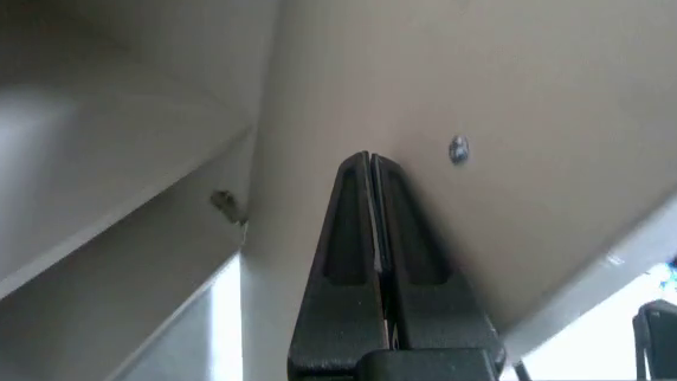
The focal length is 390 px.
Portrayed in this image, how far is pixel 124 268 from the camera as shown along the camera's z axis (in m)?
0.553

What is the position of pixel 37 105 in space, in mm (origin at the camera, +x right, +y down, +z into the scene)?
(-307, -86, 390)

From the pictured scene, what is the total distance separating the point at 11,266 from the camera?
0.277 m

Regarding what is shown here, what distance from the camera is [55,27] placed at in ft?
1.594

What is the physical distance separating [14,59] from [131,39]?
0.406 ft

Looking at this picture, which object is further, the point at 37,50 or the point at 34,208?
the point at 37,50

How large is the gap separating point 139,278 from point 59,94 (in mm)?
269

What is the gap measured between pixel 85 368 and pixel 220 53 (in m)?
0.404

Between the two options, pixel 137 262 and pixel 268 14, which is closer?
pixel 268 14

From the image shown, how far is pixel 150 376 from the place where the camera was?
58.9cm

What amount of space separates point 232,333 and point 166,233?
21.4 centimetres

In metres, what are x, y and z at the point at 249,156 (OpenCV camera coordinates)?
(-0.116, -0.044, 0.502)

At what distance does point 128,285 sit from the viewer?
53.9cm

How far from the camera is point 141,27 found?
1.532ft

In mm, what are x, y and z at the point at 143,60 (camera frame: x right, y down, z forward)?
(-250, -167, 492)

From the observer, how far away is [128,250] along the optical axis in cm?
57.1

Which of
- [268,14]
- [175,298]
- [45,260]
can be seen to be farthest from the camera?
[175,298]

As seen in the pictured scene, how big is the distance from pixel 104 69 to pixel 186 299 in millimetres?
323

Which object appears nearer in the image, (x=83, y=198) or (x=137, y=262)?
(x=83, y=198)

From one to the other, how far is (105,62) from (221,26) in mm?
168

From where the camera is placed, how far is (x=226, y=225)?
61.3cm

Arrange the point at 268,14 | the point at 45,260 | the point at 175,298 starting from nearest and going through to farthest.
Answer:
the point at 45,260 < the point at 268,14 < the point at 175,298

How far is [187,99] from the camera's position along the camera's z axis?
1.531 feet
